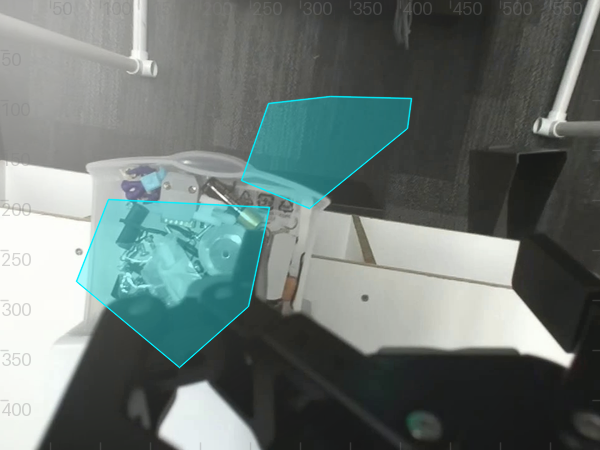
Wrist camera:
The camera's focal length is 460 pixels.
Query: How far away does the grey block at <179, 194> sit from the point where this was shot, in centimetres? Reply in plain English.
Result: Measured from the camera, the grey block at <179, 194> is 32.8 centimetres away.
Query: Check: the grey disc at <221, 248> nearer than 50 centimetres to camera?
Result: yes
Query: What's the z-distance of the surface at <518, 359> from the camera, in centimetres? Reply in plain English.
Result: The depth of the surface at <518, 359> is 9.4 centimetres.
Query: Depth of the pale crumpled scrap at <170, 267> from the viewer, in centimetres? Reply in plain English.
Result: The camera sees the pale crumpled scrap at <170, 267> at a depth of 33.5 centimetres.
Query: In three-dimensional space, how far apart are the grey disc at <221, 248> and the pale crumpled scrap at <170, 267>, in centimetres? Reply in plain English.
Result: The distance of the grey disc at <221, 248> from the pale crumpled scrap at <170, 267> is about 4.0 centimetres.
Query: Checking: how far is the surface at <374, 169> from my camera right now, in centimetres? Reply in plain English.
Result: The camera's distance to the surface at <374, 169> comes out to 121.4 centimetres.
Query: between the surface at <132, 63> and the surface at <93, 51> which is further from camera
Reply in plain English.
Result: Of the surface at <132, 63> and the surface at <93, 51>, the more remote from the camera is the surface at <132, 63>.
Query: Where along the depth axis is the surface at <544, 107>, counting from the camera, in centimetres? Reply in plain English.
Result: In camera coordinates, the surface at <544, 107> has a depth of 115.4 centimetres.
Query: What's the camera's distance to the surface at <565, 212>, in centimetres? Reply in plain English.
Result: The surface at <565, 212> has a depth from the camera of 120.6 centimetres.
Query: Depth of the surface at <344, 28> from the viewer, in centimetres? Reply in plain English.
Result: The camera is separated from the surface at <344, 28> by 115.3 centimetres.
